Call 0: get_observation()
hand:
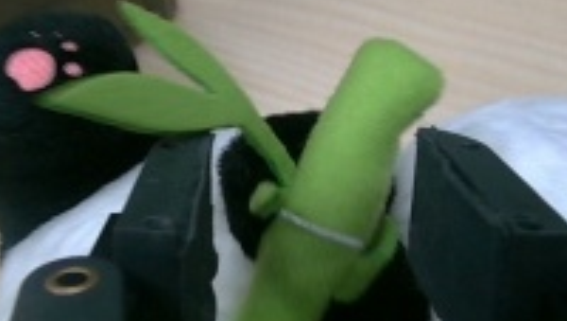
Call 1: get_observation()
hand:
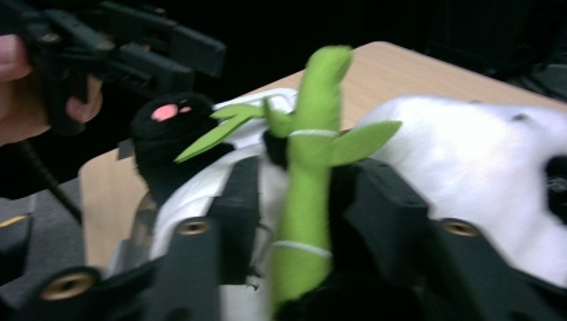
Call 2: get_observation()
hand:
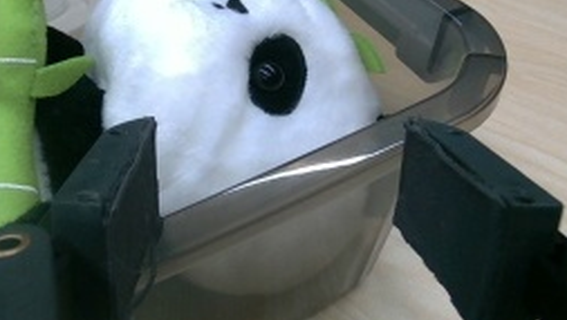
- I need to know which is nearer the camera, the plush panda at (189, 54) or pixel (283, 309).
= plush panda at (189, 54)
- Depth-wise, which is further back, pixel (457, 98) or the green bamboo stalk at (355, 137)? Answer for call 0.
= pixel (457, 98)
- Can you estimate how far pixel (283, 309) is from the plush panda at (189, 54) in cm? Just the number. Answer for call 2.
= 11.1
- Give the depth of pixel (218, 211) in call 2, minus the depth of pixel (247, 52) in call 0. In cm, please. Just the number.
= -20.6
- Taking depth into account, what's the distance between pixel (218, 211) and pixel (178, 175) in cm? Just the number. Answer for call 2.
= 3.9
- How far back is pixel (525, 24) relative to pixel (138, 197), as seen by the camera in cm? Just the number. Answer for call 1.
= 96.0
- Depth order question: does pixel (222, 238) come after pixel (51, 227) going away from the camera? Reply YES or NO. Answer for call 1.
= NO
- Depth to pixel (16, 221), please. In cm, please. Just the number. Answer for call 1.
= 121.3
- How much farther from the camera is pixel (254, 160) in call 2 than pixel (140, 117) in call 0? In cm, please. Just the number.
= 4.3
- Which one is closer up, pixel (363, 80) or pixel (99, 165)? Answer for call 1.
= pixel (99, 165)
